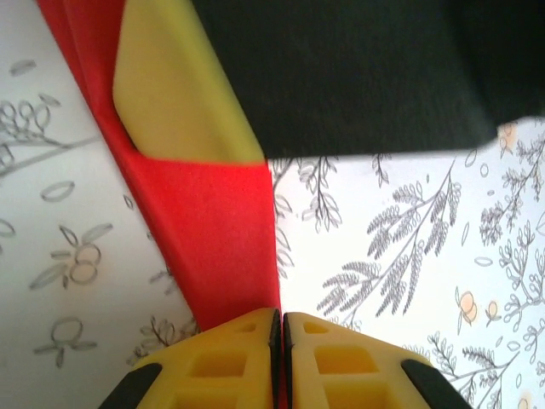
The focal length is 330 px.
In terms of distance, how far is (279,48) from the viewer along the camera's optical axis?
1.79 inches

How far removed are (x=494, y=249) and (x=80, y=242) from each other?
168mm

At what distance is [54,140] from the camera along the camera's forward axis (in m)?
0.073

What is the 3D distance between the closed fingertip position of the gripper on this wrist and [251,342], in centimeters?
2.4

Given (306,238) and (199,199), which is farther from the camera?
(306,238)

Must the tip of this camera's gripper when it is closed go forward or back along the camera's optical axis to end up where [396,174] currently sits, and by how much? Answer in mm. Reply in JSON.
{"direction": "forward", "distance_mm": 31}

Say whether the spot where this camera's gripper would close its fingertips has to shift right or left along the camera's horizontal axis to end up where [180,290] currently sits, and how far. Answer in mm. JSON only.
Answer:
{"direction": "left", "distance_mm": 26}

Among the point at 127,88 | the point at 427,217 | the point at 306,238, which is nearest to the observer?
the point at 127,88

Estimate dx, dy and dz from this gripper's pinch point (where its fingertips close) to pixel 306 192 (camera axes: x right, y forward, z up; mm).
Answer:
(8, 11, 38)

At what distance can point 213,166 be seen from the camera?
0.276 ft

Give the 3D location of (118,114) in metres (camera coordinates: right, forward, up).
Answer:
(-0.035, 0.074, 0.020)

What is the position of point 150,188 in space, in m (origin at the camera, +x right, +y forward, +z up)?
(-0.030, 0.080, 0.004)

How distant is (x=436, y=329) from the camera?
0.132 metres

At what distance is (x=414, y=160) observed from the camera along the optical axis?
130mm

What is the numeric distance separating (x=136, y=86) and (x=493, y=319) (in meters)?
0.172

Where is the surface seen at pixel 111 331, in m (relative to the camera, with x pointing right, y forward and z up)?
(-0.038, 0.077, -0.030)

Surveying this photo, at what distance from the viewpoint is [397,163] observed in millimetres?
125

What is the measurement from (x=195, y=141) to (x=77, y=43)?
0.043 m

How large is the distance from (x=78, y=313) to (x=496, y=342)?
17.0cm

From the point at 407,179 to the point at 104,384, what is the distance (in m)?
0.116

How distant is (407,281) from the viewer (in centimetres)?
12.5

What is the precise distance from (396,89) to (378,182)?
0.257 ft

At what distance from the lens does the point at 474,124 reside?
4.5cm

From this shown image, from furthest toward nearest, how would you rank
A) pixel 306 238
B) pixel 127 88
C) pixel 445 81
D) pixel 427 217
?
pixel 427 217
pixel 306 238
pixel 127 88
pixel 445 81

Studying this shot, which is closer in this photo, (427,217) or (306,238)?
(306,238)

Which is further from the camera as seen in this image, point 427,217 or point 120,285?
point 427,217

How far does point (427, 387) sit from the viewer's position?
54 mm
